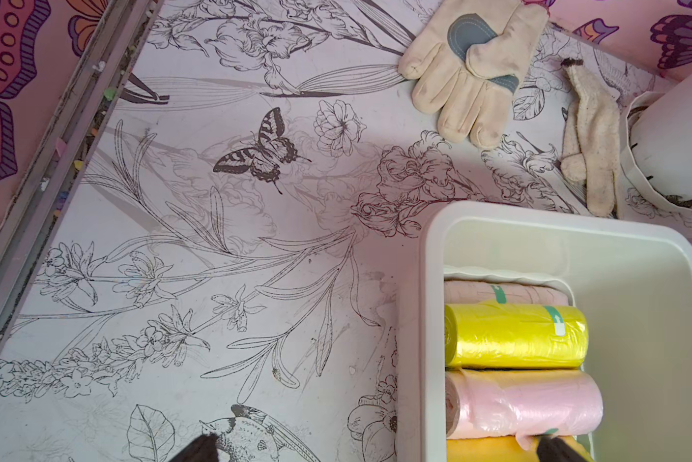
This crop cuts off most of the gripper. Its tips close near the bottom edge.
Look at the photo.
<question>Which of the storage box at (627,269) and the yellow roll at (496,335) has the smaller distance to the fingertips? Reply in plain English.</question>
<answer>The closer one is the yellow roll.</answer>
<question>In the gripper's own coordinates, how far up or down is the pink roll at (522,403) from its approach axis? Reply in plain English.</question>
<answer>Go 10.7 centimeters down.</answer>
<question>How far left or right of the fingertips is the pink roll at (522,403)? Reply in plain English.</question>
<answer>10.5 centimeters right, roughly.</answer>
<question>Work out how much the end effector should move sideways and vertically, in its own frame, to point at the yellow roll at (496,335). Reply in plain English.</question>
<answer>It's 8.9 centimeters right and 6.9 centimeters down.</answer>
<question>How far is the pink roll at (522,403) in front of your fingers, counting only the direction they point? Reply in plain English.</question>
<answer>Around 11.5 centimeters forward.</answer>
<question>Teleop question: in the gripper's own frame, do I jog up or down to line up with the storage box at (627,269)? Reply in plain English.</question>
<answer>Move the gripper down.</answer>
